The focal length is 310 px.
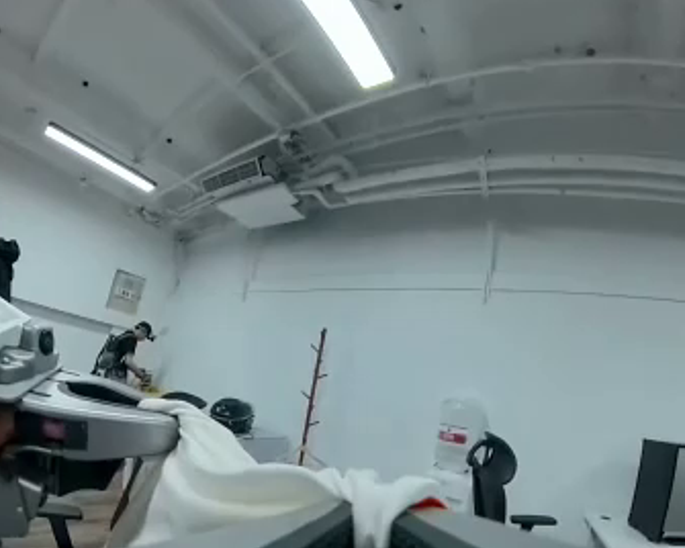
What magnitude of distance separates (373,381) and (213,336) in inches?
82.48

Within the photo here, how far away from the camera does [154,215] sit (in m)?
3.839

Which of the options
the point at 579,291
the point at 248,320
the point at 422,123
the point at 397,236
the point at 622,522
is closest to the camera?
the point at 622,522

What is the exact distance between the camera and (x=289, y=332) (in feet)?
9.163

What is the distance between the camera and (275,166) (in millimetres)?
2690

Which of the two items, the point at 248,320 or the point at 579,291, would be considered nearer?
the point at 579,291

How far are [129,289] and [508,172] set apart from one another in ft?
14.496

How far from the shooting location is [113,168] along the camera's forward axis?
2.631m

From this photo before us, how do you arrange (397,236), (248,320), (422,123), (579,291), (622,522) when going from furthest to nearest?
(248,320) > (397,236) > (422,123) > (579,291) > (622,522)

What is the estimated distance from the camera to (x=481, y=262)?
2.135 meters

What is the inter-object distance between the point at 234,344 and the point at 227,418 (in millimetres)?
1116

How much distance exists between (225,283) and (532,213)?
3.240m

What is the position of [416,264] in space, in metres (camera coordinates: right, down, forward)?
(0.576, -0.082, 2.413)

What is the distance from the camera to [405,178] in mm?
2100

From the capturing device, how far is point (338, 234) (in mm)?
2987

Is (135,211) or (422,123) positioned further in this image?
(135,211)

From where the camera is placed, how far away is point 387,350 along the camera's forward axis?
2.217 metres

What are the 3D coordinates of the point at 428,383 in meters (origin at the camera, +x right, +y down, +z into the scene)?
(0.586, 0.736, 1.952)

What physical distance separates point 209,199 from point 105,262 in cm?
169.1

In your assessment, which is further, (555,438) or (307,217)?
(307,217)

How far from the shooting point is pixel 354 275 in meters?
2.676

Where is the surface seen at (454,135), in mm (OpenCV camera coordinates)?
(911, -1192, 2489)

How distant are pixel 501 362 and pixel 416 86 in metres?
1.743
